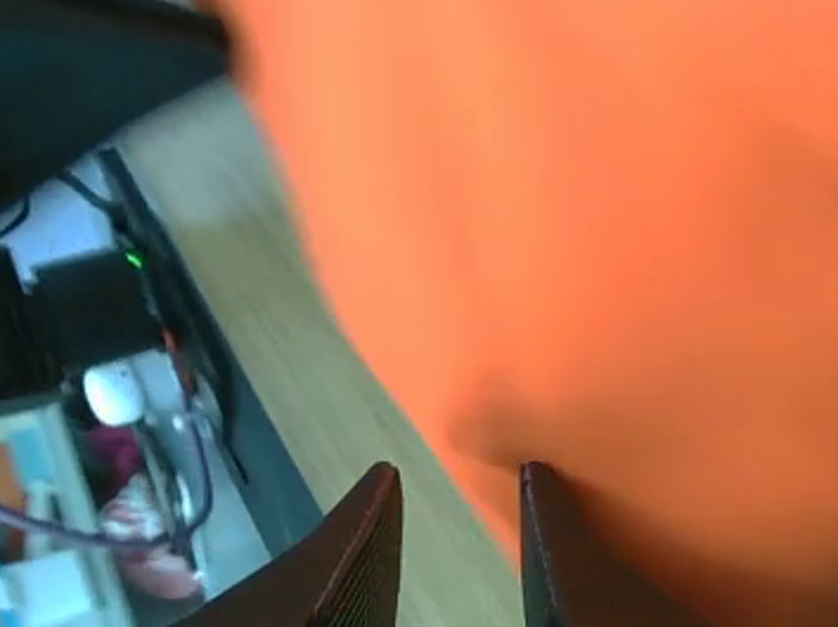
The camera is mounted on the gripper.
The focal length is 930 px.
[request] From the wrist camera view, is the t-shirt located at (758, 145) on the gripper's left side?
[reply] No.
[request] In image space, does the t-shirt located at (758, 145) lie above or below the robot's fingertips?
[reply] Above.
